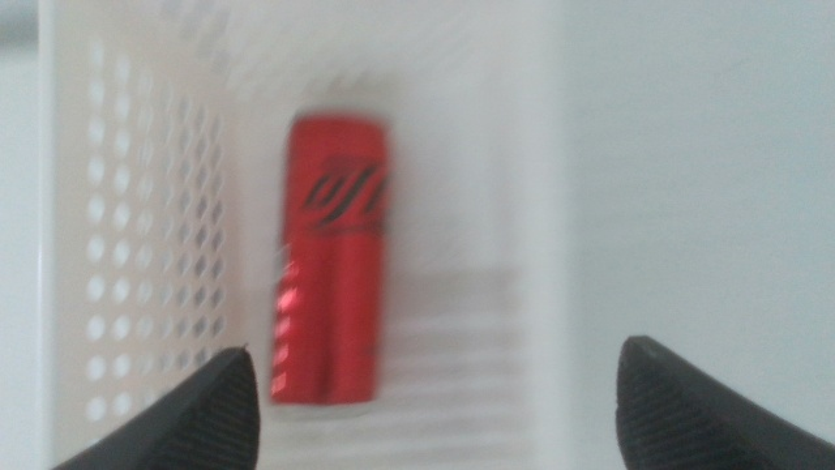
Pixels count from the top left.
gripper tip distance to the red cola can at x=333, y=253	16 cm
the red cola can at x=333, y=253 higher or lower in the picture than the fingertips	higher
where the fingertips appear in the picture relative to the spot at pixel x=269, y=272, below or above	below
